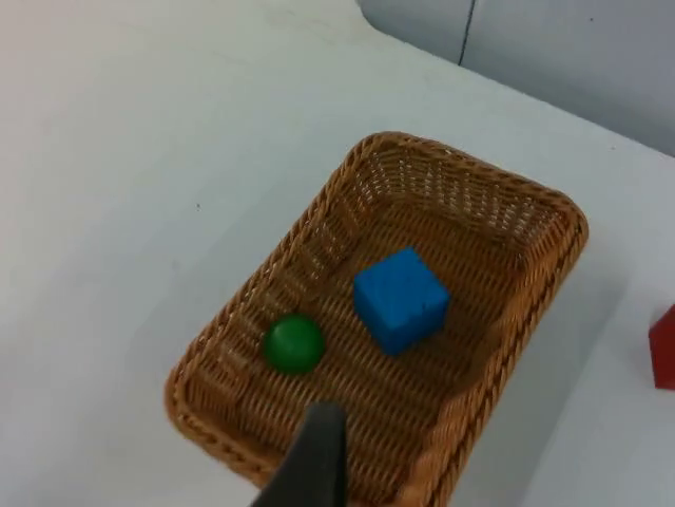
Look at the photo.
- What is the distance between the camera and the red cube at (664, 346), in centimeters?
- 47.4 cm
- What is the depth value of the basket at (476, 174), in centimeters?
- 50.9 cm
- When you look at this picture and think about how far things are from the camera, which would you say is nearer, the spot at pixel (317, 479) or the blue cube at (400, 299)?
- the spot at pixel (317, 479)
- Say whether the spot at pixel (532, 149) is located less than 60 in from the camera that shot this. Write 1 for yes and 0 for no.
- 1
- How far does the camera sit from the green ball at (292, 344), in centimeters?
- 45.2 cm
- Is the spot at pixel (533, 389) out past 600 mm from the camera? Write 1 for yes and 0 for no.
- 0
